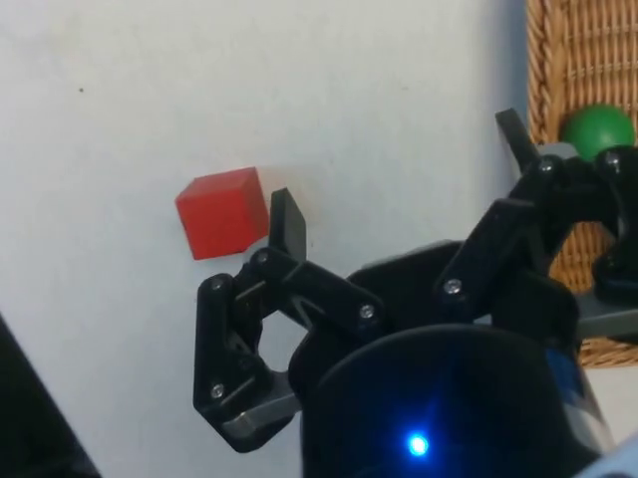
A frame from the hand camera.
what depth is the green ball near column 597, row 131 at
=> 37 centimeters.
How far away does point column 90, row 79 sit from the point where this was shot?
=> 44 centimeters.
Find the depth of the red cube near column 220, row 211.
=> 42 centimeters.
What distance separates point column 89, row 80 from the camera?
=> 44 centimeters.
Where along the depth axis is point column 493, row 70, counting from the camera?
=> 41 centimeters.
